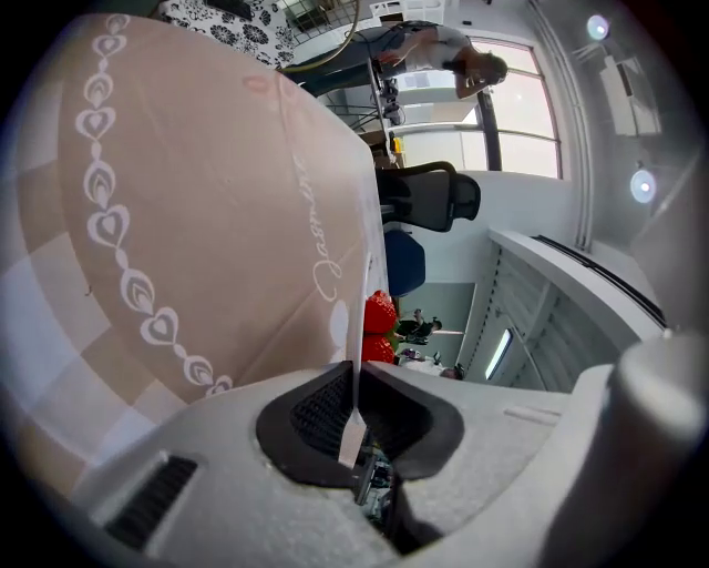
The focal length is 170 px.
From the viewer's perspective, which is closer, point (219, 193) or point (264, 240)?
point (219, 193)

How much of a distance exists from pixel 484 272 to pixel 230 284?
4.346m

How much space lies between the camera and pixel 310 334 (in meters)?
0.165

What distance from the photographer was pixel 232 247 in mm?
88

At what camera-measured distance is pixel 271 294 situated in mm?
119

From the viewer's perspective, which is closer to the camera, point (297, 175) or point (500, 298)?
point (297, 175)

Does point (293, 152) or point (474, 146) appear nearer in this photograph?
point (293, 152)

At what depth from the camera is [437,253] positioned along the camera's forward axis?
3.381 m

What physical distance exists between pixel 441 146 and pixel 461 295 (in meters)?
3.427

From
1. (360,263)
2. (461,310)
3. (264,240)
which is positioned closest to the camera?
(264,240)

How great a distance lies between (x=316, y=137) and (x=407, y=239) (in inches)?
39.22

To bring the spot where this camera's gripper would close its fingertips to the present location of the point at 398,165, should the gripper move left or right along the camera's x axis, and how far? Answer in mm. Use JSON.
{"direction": "right", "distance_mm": 796}

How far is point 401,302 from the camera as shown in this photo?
4175mm

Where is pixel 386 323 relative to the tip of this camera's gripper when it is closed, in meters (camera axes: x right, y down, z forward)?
(0.019, -0.017, 0.034)

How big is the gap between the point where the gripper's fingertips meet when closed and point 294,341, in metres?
0.070

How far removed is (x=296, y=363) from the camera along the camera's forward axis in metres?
0.141

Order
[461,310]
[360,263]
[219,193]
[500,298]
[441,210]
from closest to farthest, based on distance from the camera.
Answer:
1. [219,193]
2. [360,263]
3. [441,210]
4. [500,298]
5. [461,310]

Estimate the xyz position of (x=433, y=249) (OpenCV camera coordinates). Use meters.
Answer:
(1.689, -0.700, 3.363)

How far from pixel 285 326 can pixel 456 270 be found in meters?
4.045

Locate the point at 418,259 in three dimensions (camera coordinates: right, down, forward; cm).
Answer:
(42.5, -15.2, 108.0)

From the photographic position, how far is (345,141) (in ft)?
0.780

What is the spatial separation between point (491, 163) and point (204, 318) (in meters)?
4.535

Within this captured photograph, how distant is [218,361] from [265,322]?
42 millimetres

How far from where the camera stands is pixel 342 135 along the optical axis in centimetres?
22.9

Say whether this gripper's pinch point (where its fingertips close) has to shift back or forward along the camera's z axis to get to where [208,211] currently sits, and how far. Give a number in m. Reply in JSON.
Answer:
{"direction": "back", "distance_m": 0.039}

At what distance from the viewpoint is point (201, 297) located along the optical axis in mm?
70

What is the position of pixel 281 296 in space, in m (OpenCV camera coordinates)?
(-0.059, 0.012, 0.129)
